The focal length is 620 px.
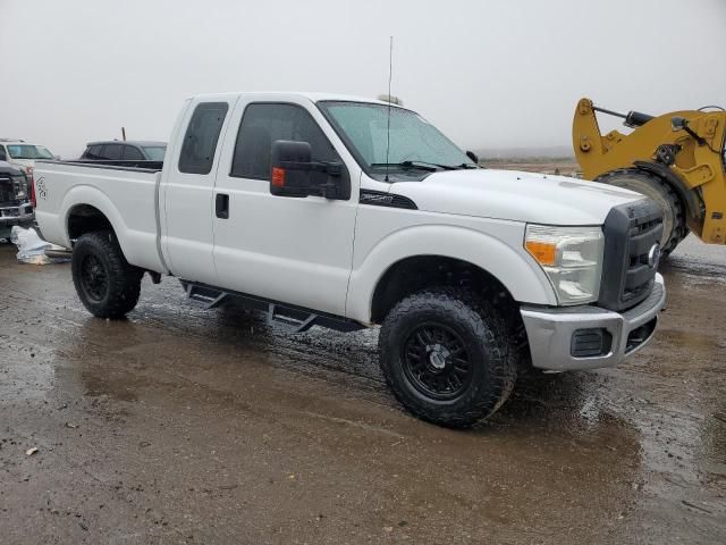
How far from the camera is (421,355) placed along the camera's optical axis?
3850 millimetres

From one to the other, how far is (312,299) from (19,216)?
8.05 m

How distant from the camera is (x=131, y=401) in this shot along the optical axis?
4.15m

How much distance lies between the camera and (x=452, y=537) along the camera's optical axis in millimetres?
2748

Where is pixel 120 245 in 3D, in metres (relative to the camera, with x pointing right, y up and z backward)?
(-2.19, 0.24, -5.61)

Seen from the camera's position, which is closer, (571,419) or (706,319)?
(571,419)

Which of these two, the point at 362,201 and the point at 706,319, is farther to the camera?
the point at 706,319

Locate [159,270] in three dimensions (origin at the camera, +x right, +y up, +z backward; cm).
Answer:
(-177, 1, -540)

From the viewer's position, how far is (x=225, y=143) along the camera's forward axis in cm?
476

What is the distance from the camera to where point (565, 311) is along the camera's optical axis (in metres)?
3.38

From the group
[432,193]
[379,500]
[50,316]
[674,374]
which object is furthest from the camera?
[50,316]

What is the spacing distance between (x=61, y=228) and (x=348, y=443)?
410cm

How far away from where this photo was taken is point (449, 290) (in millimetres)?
3814

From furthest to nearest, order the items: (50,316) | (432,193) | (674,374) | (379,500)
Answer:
(50,316), (674,374), (432,193), (379,500)

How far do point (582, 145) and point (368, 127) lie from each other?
6509mm

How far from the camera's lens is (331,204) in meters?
4.10

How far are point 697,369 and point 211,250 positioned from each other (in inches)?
156

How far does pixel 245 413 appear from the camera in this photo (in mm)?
3994

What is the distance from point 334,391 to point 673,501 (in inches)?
87.3

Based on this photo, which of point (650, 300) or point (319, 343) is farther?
point (319, 343)

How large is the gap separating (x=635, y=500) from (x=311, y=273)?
7.73 feet

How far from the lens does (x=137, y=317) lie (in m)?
6.26

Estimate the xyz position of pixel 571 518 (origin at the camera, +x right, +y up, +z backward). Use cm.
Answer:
(98, -115, -291)
